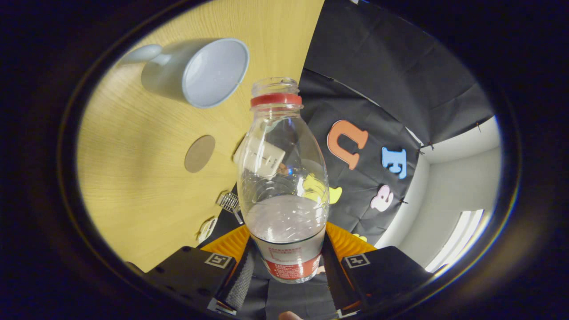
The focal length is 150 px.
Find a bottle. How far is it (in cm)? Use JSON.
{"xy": [282, 187], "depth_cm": 8.4}
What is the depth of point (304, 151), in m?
0.086
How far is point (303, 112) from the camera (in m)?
0.885
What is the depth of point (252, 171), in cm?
8.7
